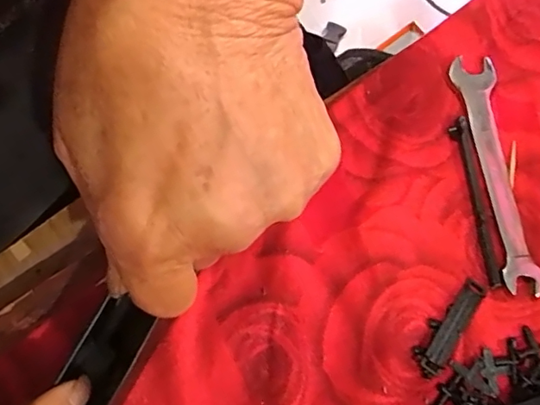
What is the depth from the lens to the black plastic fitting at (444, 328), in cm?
23.3
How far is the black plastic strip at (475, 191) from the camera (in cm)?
24.6
